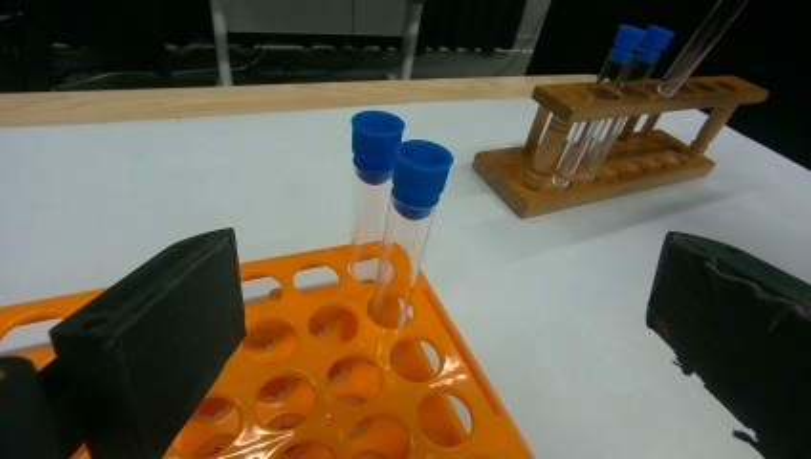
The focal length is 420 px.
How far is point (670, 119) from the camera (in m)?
0.497
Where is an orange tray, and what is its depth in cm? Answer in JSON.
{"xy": [339, 387], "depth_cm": 14.5}
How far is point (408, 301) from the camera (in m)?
0.154
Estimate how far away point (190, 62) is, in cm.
181.5
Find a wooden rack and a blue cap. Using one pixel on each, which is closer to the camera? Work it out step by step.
Wooden rack: pixel (651, 161), depth ~ 37.5 cm
Blue cap: pixel (379, 129), depth ~ 12.7 cm
Depths: 12.7 < 37.5
Closer to the camera: blue cap
